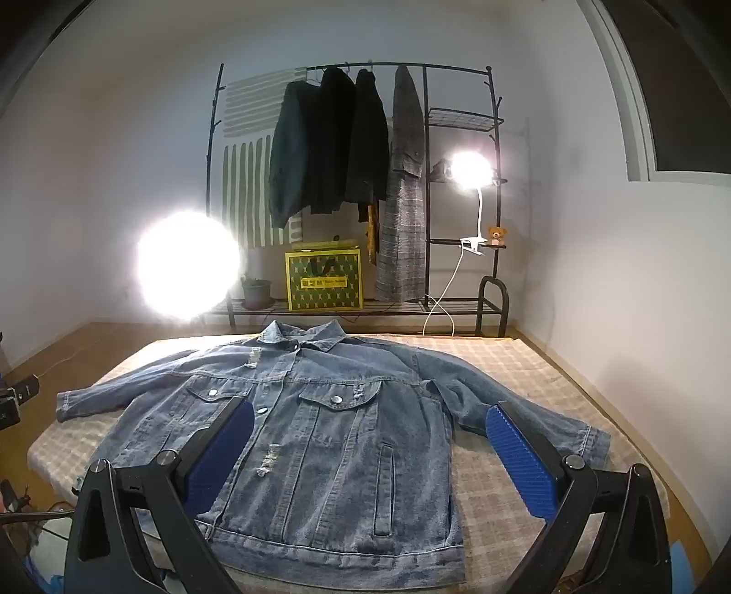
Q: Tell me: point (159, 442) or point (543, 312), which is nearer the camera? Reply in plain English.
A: Between point (159, 442) and point (543, 312), the one closer to the camera is point (159, 442).
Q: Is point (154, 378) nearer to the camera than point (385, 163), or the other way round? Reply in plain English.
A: Between point (385, 163) and point (154, 378), the one that comes first in depth is point (154, 378).
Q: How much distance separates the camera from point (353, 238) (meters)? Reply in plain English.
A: The scene depth at point (353, 238) is 1.384m.
